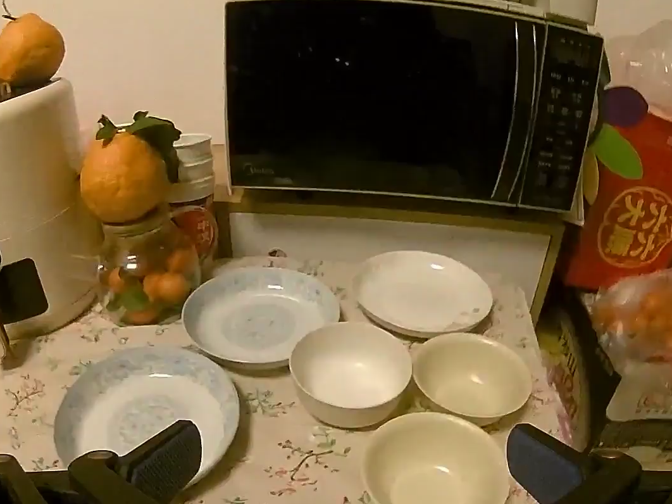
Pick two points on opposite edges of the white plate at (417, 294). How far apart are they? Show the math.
True size ~ 16.9 cm
Edges: (355, 294), (491, 294)
Size in pixels = 491 - 355 = 136 px
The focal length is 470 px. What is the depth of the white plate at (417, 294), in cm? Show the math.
Distance = focal length * true size / size in pixels = 470 * 16.9 / 136 = 58.4 cm
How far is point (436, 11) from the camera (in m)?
0.415
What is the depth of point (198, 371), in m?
0.431
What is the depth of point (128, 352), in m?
0.427
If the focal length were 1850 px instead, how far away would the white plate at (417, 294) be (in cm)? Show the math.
Distance = focal length * true size / size in pixels = 1850 * 16.9 / 136 = 229.9 cm
